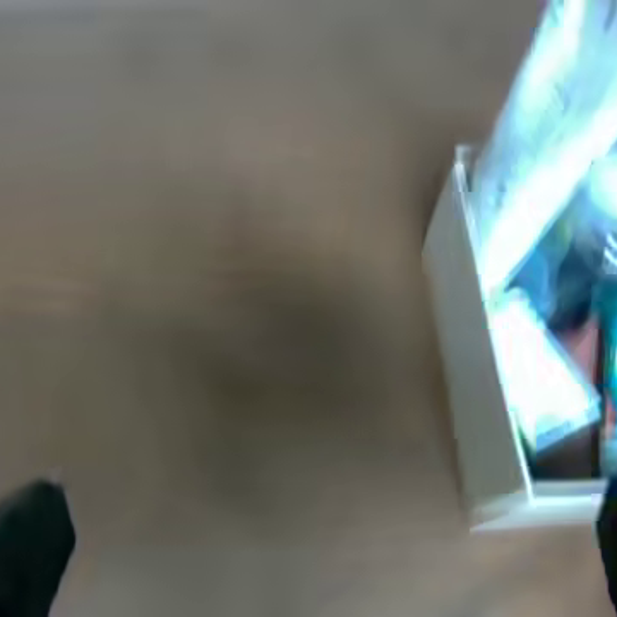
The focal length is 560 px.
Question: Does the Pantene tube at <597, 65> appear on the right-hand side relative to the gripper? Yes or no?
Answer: Yes

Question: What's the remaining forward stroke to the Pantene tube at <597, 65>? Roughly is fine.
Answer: 17 centimetres

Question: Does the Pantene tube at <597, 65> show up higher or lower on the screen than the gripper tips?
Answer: Higher

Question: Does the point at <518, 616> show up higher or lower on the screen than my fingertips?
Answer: Lower

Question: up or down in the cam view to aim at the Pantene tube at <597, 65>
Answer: Up

